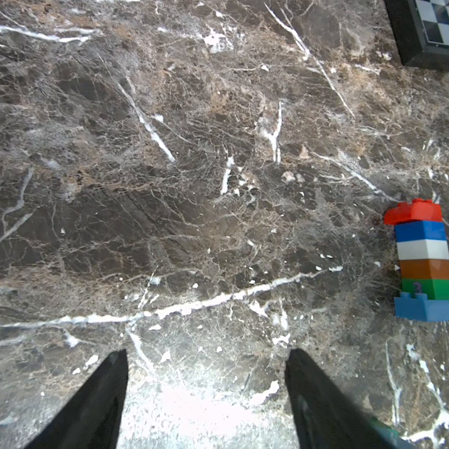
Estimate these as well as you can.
**Determine whether the green brick near column 440, row 289 must move left or right to become horizontally centred in the image.**
Left.

**Quick check: is the blue brick near column 417, row 229 more than 40 cm away from the fingertips on the gripper, as the crow flies? Answer yes or no.**
No.

